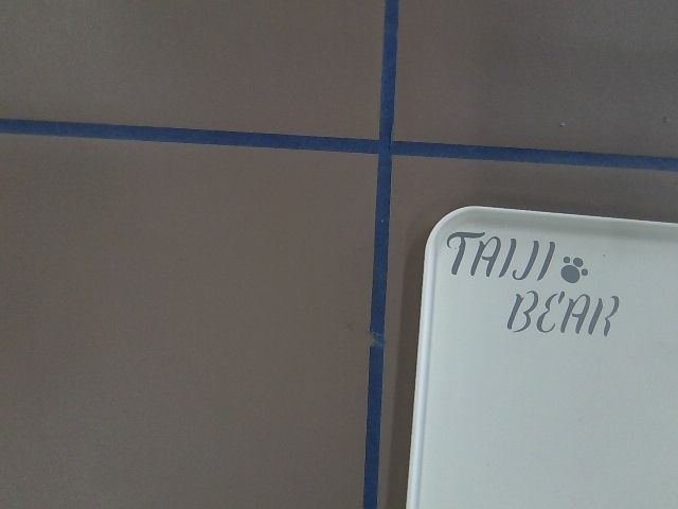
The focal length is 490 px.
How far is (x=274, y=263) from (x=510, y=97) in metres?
0.21

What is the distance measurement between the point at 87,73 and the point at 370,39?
0.648 feet

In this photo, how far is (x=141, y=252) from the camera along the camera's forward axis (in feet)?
1.12

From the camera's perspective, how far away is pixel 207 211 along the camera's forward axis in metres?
0.34

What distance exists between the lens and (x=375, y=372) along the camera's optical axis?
1.142 ft

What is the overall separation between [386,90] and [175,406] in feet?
0.87

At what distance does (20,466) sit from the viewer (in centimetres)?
33.5

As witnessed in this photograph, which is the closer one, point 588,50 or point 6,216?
point 6,216

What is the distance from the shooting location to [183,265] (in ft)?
1.12

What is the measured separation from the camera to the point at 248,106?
13.55 inches

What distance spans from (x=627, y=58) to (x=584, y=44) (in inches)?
1.36

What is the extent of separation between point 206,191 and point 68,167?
0.311 feet

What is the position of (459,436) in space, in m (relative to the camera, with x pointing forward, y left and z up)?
(0.348, -0.084, -0.126)

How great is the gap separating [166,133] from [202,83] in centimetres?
4.3

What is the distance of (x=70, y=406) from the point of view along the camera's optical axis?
33.7 cm

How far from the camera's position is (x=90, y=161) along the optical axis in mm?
338

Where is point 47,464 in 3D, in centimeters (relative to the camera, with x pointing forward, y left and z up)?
(33.6, 20.1, -14.2)

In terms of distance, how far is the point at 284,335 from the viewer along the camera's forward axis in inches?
13.59

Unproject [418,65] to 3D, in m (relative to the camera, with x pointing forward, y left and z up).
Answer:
(0.351, -0.056, 0.137)
